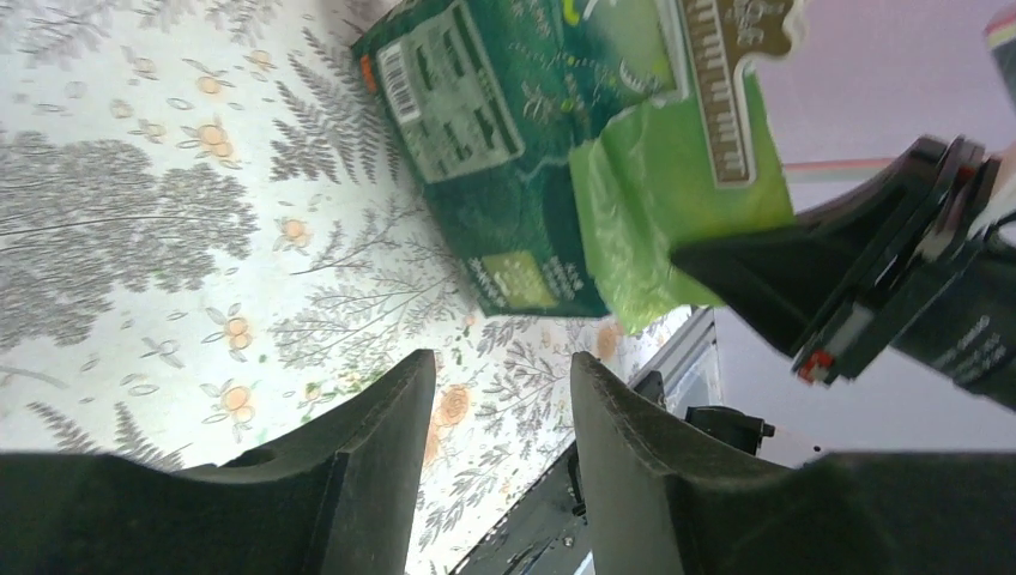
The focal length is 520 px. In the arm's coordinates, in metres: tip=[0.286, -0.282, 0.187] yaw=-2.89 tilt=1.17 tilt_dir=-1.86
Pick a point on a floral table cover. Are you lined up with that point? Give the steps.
Floral table cover: pixel (230, 274)
Spot straight below the gripper: (237, 337)
Offset right in the image ~ -0.004 m
Offset up in the image ~ 0.031 m
Image right, in the arm's axes = (cos(yaw), sin(yaw)) = (cos(-2.89), sin(-2.89)) = (-0.969, -0.249)
Image up, in the arm's axes = (-sin(yaw), cos(yaw)) = (0.249, -0.969)
Move = offset right * image right + offset up * image up = -0.004 * (-0.969, -0.249) + 0.031 * (0.249, -0.969) = (0.012, -0.029) m
Goal = tip + move = (0.286, -0.282) + (0.012, -0.029) = (0.298, -0.311) m
Distance to move = sqrt(0.012**2 + (-0.029)**2) = 0.031 m
Lined up (within 0.02 m)? 0.031 >= 0.02, so no
